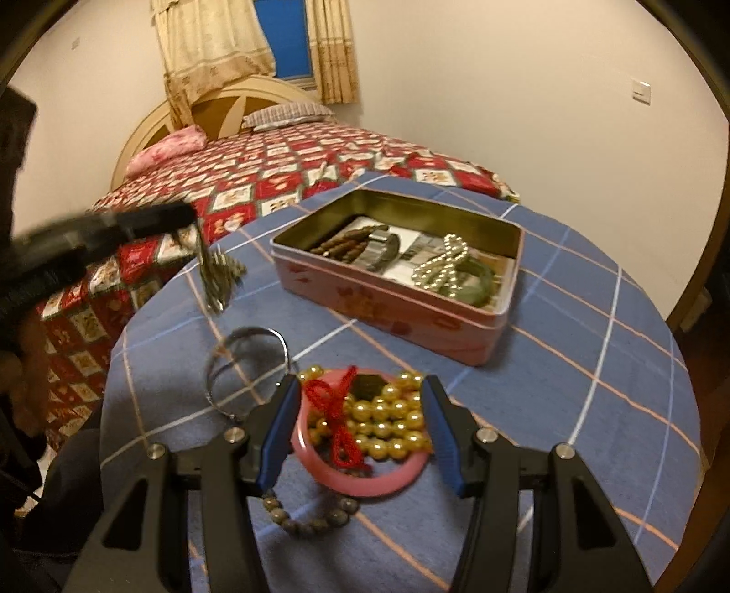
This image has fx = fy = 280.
Question: Give an estimate of the distance between the open tin at (397, 292) and the surface at (554, 345). Use mm.
Answer: about 138 millimeters

Question: The surface at (140, 170) is how far from the camera, in mm?
Answer: about 1214 millimeters

Question: Looking at this photo, what's the depth of the surface at (554, 345), in mm?
Answer: about 182 millimeters

Question: Camera distance of the surface at (364, 231), in mm?
Answer: about 271 millimeters

Question: Which is further off, the surface at (167, 217) or the open tin at (397, 292)?
Answer: the open tin at (397, 292)

Question: How far off is the surface at (286, 121) from the surface at (149, 246), in mm?
Answer: about 1589 millimeters

Question: For this photo, is the surface at (161, 232) or the surface at (286, 121) closer to the camera?
Answer: the surface at (161, 232)

Question: How much distance separates the camera from the surface at (149, 246), in mm?
Answer: about 379 millimeters

